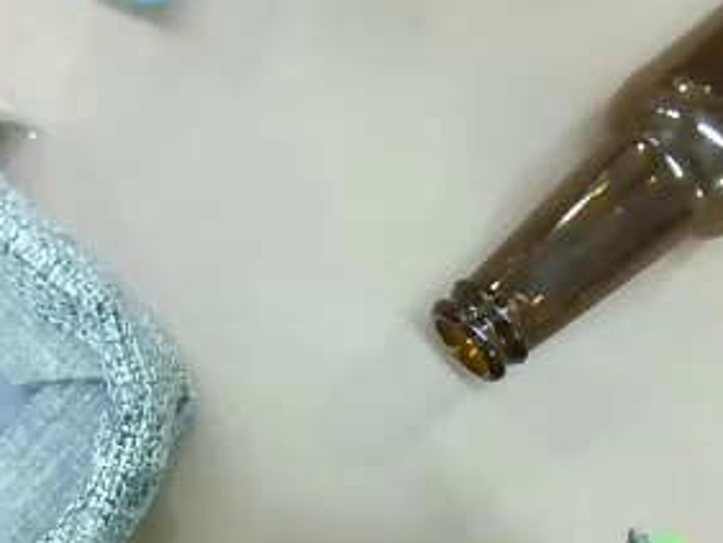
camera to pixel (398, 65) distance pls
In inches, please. 10.7 in.
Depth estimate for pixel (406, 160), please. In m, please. 0.268 m.
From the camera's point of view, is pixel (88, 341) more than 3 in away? Yes.
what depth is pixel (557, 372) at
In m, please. 0.264 m.
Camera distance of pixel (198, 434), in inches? 9.7 in.
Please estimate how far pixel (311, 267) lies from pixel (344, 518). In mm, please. 70 mm.
